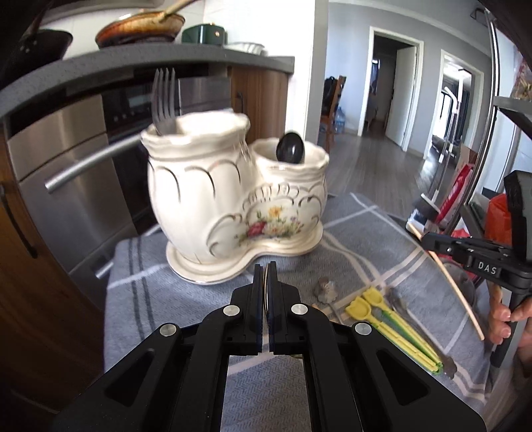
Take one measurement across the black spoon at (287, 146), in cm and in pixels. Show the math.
Physical span ≈ 3.0 cm
Edges: (276, 145), (304, 149)
Span in the image = √((304 - 276)² + (149 - 145)²) = 28 px
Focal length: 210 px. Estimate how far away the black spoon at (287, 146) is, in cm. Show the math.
Distance = focal length · physical span / span in the image = 210 · 3.0 / 28 = 22.5 cm
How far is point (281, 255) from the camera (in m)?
0.217
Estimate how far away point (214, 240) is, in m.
0.156
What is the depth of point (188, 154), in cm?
11.7
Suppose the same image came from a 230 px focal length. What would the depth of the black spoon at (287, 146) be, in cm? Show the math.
Distance = focal length · physical span / span in the image = 230 · 3.0 / 28 = 24.6 cm
